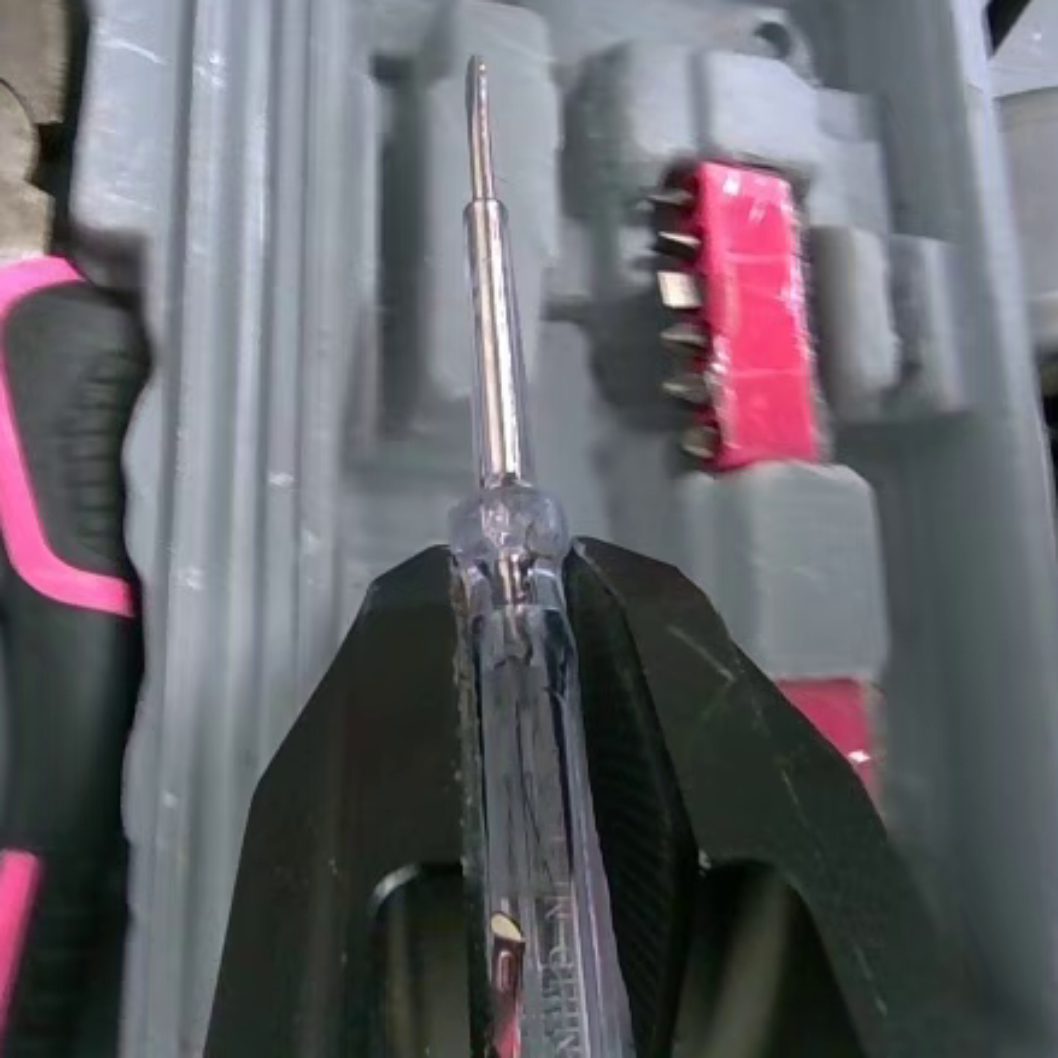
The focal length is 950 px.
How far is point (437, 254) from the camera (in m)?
0.13
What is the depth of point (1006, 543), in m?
0.14
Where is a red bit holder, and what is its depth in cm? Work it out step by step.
Position in the image: (743, 309)
Edge pixels: (717, 159), (750, 464)
Size in the image = √((750 − 717)² + (464 − 159)²) = 307 px
Actual size ≈ 4.6 cm
Distance from the camera = focal length × actual size ÷ size in the image = 950 × 4.6 ÷ 307 = 14.2 cm
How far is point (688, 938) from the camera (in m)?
0.06
